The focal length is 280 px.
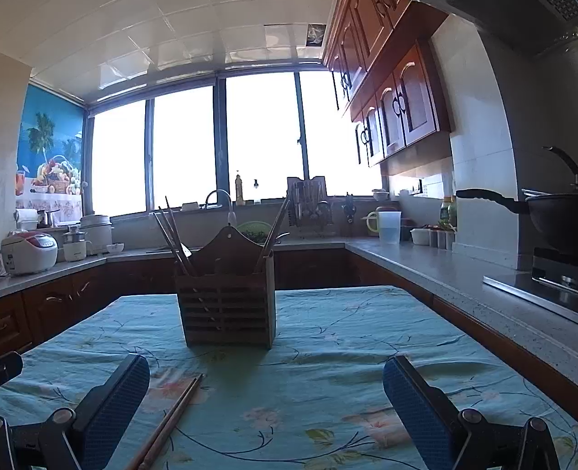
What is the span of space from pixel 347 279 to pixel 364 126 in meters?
1.294

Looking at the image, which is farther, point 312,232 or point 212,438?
point 312,232

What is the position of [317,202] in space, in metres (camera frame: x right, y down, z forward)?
(0.227, -0.257, 2.187)

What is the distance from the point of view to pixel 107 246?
5.183ft

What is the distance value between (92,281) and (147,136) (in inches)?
60.60

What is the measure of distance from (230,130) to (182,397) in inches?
94.44

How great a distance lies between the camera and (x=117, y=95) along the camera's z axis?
2.066 meters

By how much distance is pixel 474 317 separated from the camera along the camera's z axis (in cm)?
36.0

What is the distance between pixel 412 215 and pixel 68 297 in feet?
6.932

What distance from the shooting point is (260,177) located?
2388mm

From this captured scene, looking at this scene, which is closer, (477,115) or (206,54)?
(477,115)

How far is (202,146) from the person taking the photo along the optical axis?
232.7 centimetres

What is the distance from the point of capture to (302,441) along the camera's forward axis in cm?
18.3

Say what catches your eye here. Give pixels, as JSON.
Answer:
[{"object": "window", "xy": [185, 143]}]

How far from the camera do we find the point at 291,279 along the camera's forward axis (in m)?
1.442

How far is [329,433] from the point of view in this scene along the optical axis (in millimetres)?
191

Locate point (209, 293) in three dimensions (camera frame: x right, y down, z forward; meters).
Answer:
(-0.110, 0.079, 0.371)

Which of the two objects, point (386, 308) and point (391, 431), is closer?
point (391, 431)
